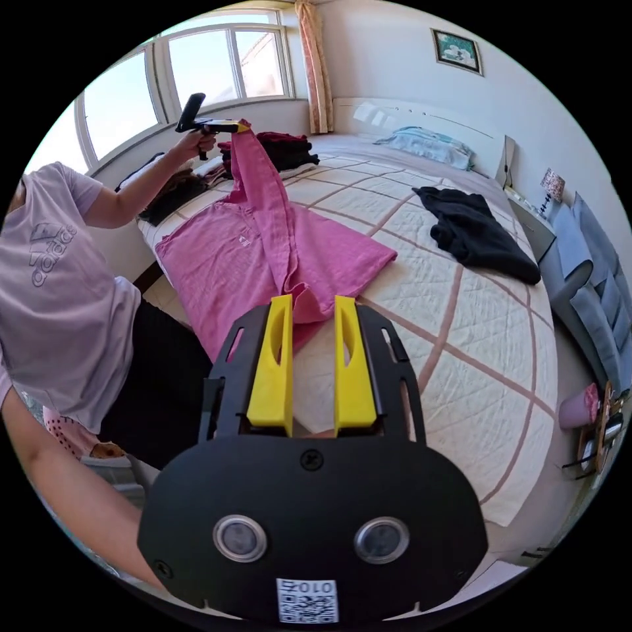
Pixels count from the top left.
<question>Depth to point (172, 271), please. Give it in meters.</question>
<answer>That's 0.347 meters.</answer>
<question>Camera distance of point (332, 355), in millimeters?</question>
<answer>The camera is 215 millimeters from point (332, 355).</answer>
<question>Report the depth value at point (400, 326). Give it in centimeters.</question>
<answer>It's 22.0 centimeters away.</answer>
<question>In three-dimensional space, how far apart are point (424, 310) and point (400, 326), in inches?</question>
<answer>It's about 2.0 inches.</answer>
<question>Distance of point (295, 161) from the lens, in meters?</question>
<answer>It's roughly 0.535 meters from the lens.</answer>
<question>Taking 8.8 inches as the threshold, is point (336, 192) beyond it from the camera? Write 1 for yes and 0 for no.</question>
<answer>1</answer>
